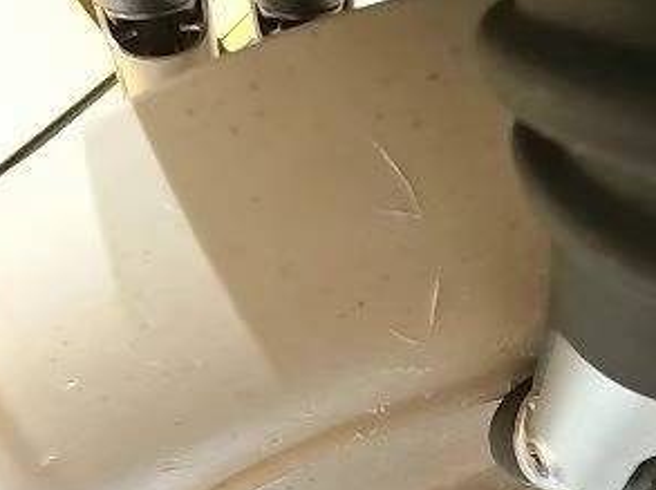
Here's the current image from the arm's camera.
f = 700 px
Query: Is the spot at pixel (269, 423) less than 4.2 cm away from where the picture was taken? (Y/N)
Result: N
Query: Is the spot at pixel (50, 437) less than 7 cm away from where the picture was taken? (Y/N)
Result: N
Query: Is the spot at pixel (334, 363) less than 4 cm away from where the picture was taken? (Y/N)
Result: N
Query: Is the spot at pixel (113, 473) less than 5 cm away from where the picture was taken? (Y/N)
Result: N
Query: Is the spot at pixel (325, 222) less than 19 cm away from where the picture was taken? (Y/N)
Result: Y
Query: Is the spot at pixel (162, 289) less than 5 cm away from where the picture was taken? (Y/N)
Result: N
Query: How far away from the viewer does the spot at pixel (578, 356) sit (cm)?
Result: 7.2 cm
